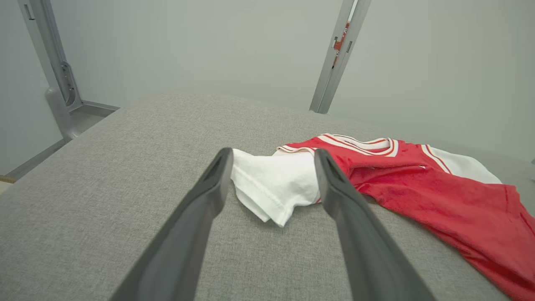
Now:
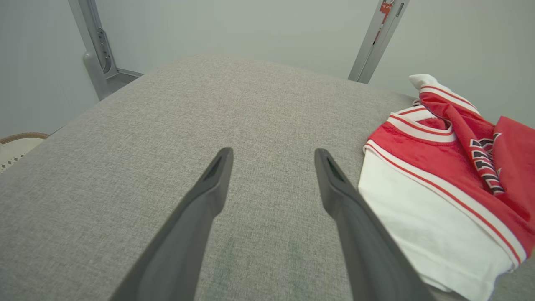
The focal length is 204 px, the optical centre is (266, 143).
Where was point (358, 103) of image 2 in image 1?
[312, 135]
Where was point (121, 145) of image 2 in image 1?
[86, 192]
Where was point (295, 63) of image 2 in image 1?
[261, 93]
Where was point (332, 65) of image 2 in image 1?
[295, 94]
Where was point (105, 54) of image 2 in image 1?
[69, 86]
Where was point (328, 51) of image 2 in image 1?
[290, 82]
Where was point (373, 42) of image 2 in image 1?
[329, 74]
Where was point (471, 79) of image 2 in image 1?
[415, 102]
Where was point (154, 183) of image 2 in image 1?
[119, 229]
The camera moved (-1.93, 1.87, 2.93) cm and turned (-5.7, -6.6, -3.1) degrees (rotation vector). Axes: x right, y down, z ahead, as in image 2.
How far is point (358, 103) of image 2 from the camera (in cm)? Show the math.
Match in image 1: (312, 135)
Lens distortion: small
With the camera's turn undone = (312, 135) rotated by (5.7, 6.6, 3.1) degrees = (339, 117)
Shift in x = 339 - 358 = -19 px
Pixels from centre = 339 - 266 = 73 px
Depth = (focal length * move right - pixels from centre * move ahead) / shift = (204 * (-1.93) - 73 * 2.93) / (-19) = (-393.72 - 213.89) / (-19) = -607.61 / (-19) = 32.0 cm
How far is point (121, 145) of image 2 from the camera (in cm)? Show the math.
Match in image 1: (86, 192)
Lens distortion: too large to triangulate
Estimated depth ~ 20.2 cm
